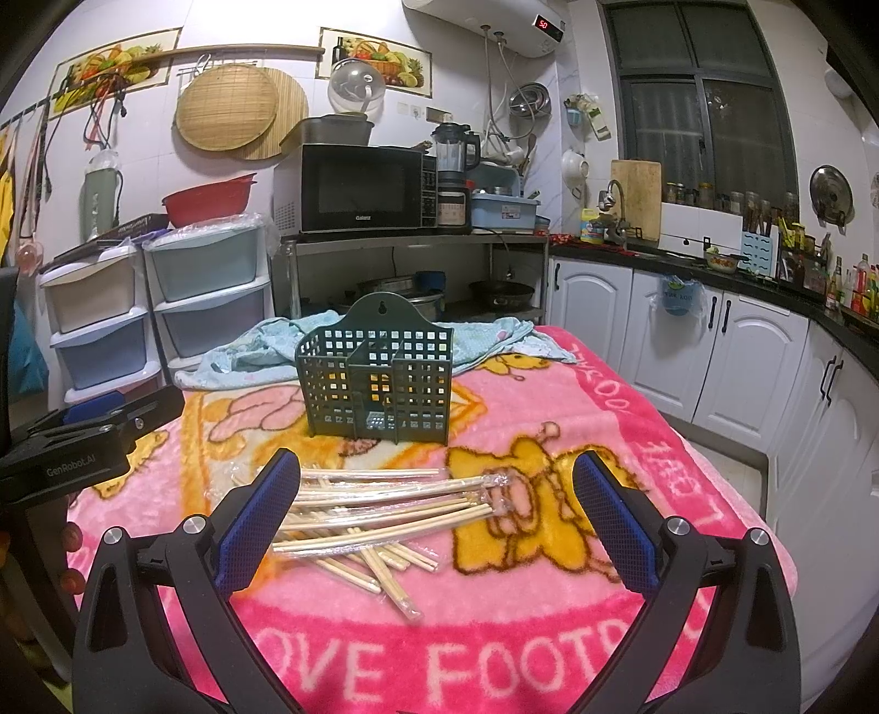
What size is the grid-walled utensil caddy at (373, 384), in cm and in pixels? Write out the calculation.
Physical size ≈ 17.4 cm
Endpoints: (372, 438), (376, 293)
Size in the image = √((376 − 372)² + (438 − 293)²) = 145 px
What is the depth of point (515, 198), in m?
1.289
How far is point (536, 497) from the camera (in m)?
0.297
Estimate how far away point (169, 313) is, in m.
0.668
